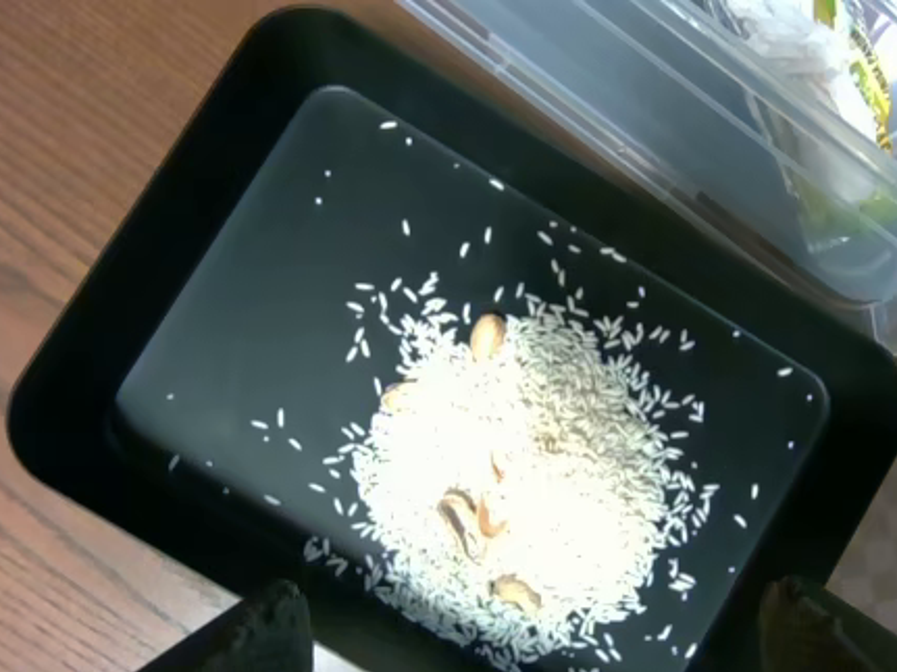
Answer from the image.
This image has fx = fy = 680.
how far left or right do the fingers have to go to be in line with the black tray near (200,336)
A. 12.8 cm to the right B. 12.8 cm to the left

B. 12.8 cm to the left

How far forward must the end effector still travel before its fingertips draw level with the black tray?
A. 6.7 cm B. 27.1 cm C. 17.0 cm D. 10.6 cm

C. 17.0 cm

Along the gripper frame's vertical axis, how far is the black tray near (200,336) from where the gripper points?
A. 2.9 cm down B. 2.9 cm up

A. 2.9 cm down

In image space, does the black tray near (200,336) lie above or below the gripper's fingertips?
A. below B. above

B. above

